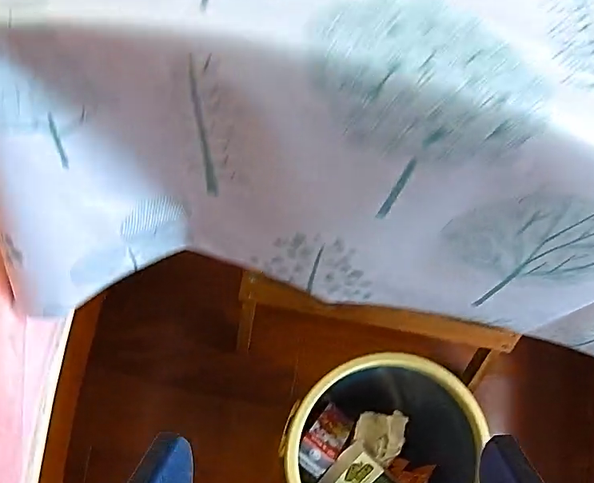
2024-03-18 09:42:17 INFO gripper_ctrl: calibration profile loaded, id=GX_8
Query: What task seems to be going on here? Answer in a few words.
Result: Possibly reaching toward a bin.
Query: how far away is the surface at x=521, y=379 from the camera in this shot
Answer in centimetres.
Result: 81.0 cm
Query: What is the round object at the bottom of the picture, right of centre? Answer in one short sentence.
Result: It is a dark bin with a yellowish rim and some rubbish inside.
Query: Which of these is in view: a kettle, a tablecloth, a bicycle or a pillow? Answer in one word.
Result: Tablecloth
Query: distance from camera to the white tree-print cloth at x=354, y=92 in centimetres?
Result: 16.0 cm
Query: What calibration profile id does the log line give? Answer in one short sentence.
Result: The calibration profile id is GX_8.
